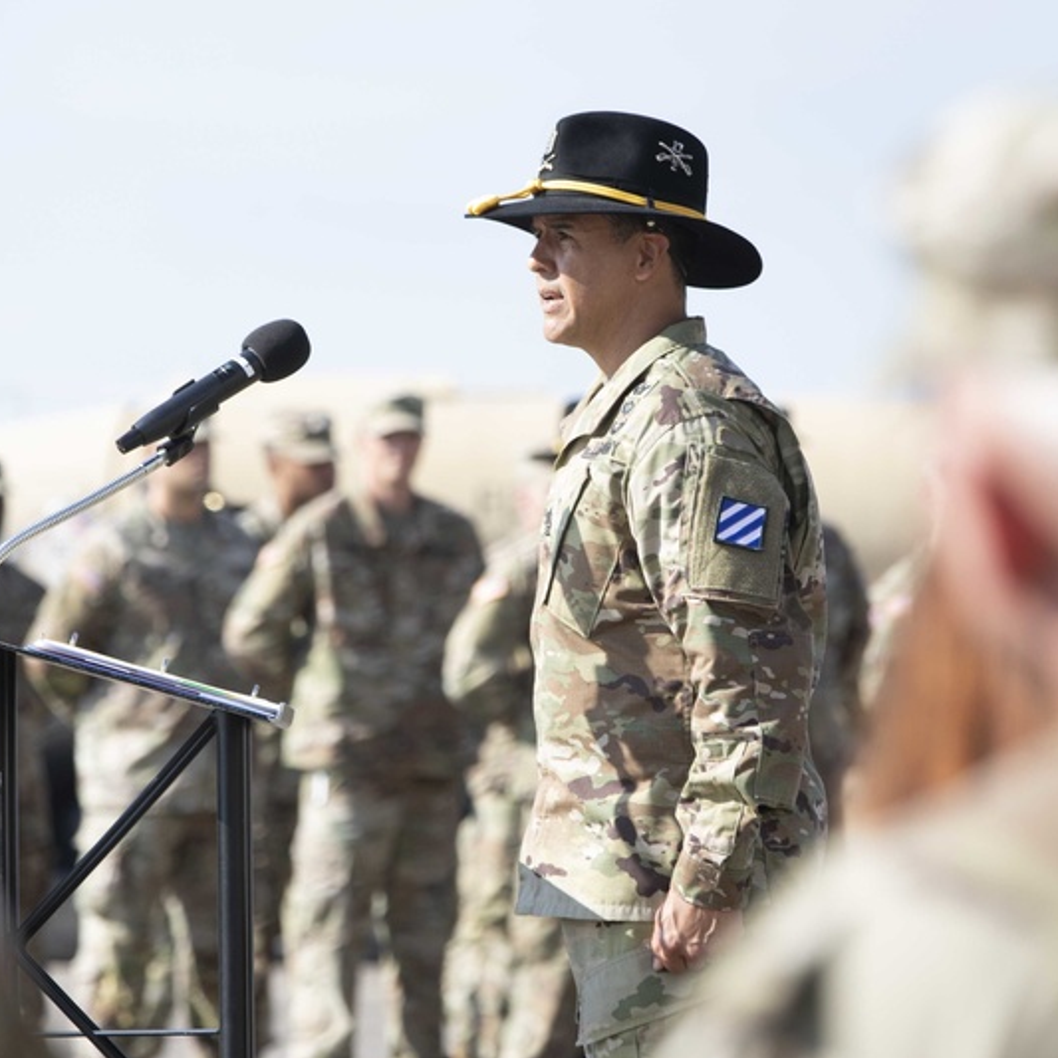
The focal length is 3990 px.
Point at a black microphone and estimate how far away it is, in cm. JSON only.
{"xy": [223, 384], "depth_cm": 325.0}
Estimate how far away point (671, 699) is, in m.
3.23
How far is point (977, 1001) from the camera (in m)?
1.59
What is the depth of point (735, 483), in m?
3.16
